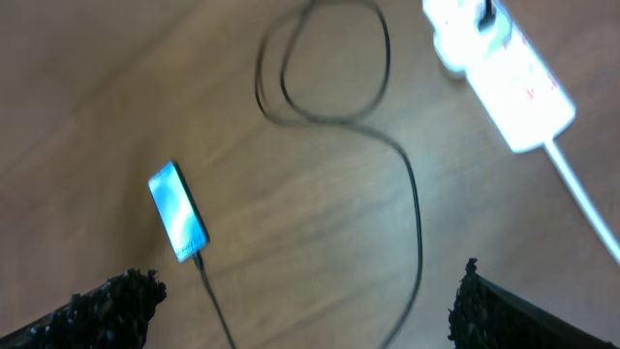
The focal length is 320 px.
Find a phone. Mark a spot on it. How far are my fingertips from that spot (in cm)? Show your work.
Where the fingertips would meet: at (306, 288), depth ≈ 9.5 cm
Phone: at (184, 224), depth ≈ 52.6 cm
Ahead = object depth - fingertip depth = 52.6 - 9.5 = 43.1 cm
Right of the fingertips ≈ -20.6 cm
Down from the fingertips ≈ 5.1 cm
Distance = √(ahead² + right² + down²) = √(43.1² + (-20.6)² + 5.1²) = 48.0 cm
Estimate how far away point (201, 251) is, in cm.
51.3
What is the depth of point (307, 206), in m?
0.440
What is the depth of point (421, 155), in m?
0.382
